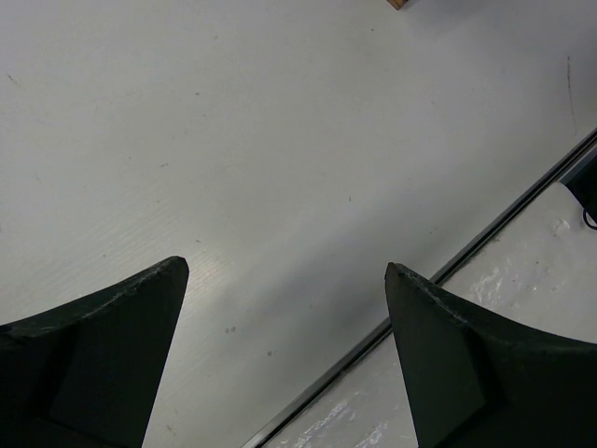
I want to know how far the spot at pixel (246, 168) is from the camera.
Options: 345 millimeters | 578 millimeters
345 millimeters

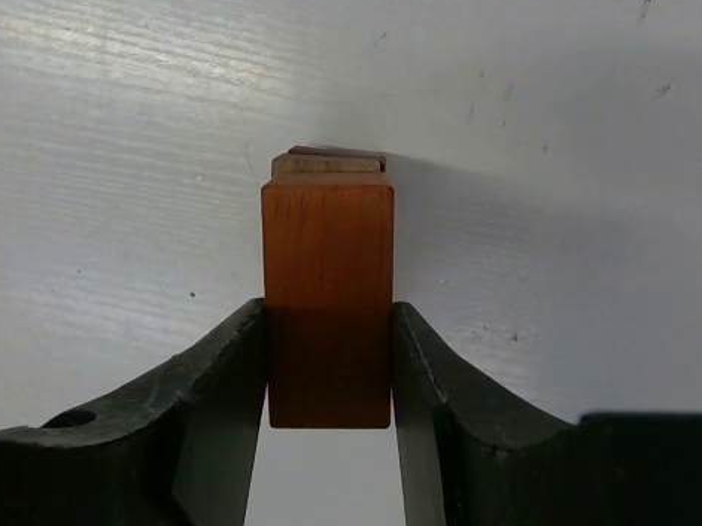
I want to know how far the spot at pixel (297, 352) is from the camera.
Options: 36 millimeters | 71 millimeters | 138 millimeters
138 millimeters

